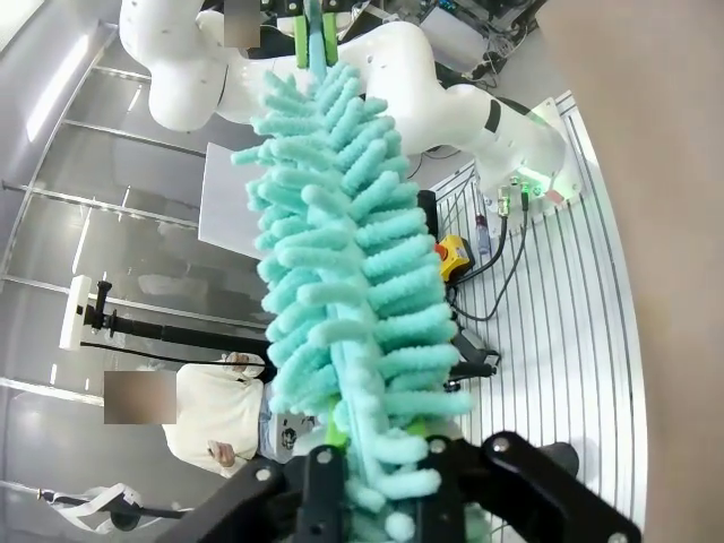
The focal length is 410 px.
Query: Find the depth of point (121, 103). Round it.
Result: 9 ft
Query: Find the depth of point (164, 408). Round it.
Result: 5 ft
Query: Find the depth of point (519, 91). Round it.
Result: 6 ft
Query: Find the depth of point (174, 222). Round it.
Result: 9 ft
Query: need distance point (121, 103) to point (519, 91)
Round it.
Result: 10 ft
